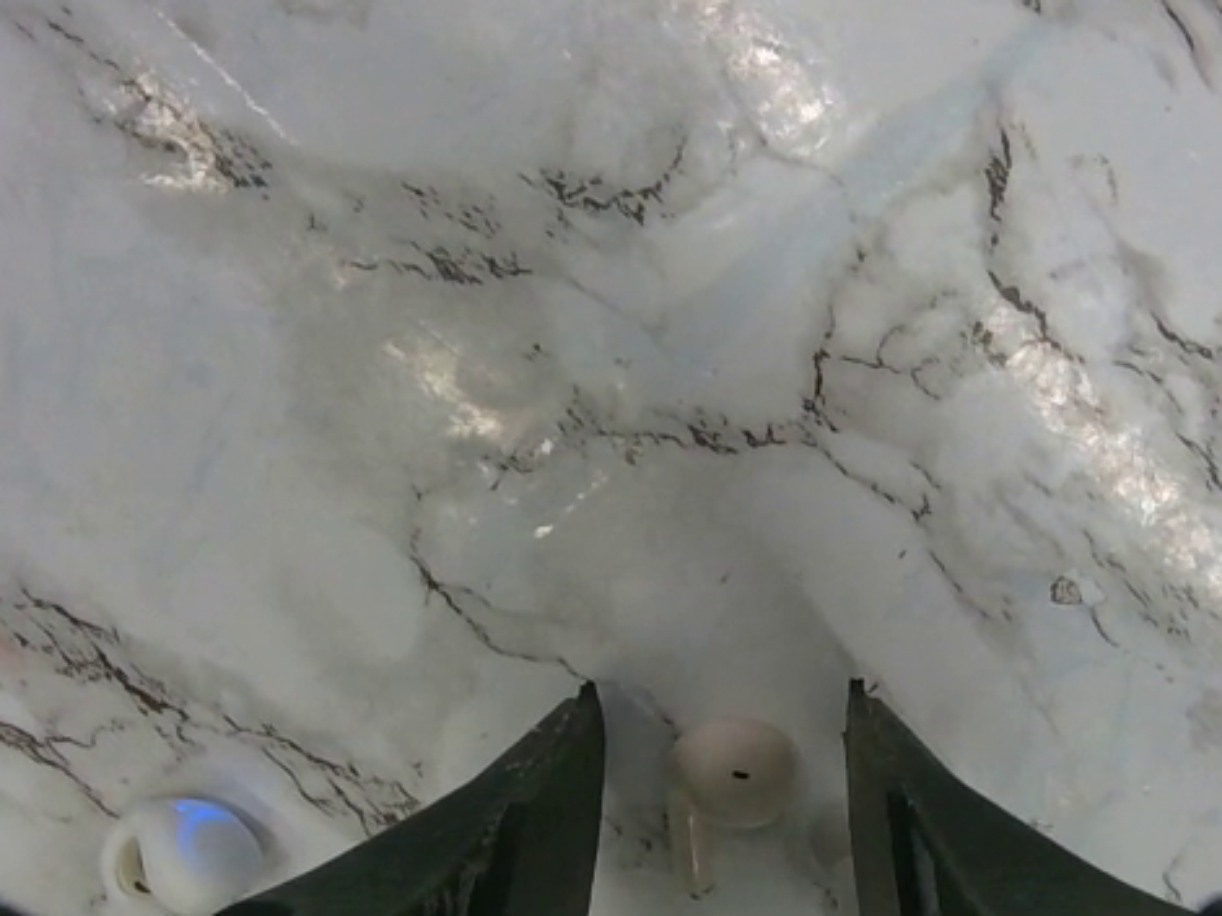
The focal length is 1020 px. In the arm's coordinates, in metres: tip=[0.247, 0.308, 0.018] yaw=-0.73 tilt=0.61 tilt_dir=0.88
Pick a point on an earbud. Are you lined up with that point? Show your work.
Earbud: pixel (182, 855)
Spot straight below the gripper: (724, 709)
Error right in the image ≈ -0.080 m
Error up in the image ≈ -0.019 m
Image right, in the arm's axes = (cos(yaw), sin(yaw)) = (cos(-0.73), sin(-0.73)) = (0.745, -0.667)
Image up, in the arm's axes = (-sin(yaw), cos(yaw)) = (0.667, 0.745)
Move = error right × image right + error up × image up = -0.080 × (0.745, -0.667) + (-0.019) × (0.667, 0.745) = (-0.072, 0.039) m
New position = tip + move = (0.247, 0.308) + (-0.072, 0.039) = (0.175, 0.347) m
Distance to move = √((-0.072)² + 0.039²) = 0.082 m
Lined up (within 0.02 m)? 0.082 ≥ 0.02, so no
